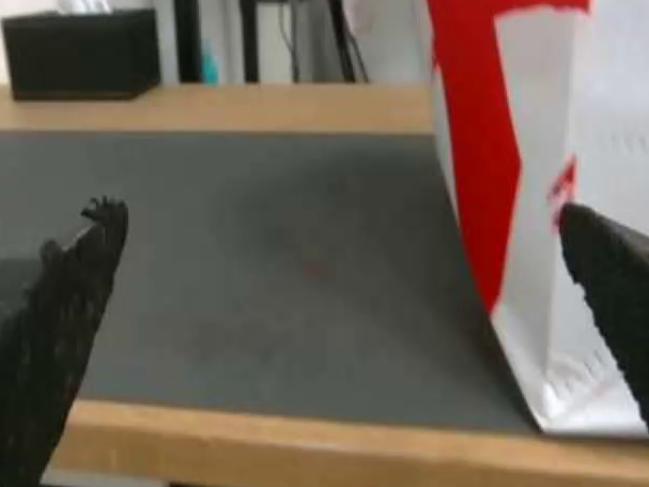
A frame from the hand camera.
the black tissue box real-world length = 0.226 m
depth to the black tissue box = 0.789 m
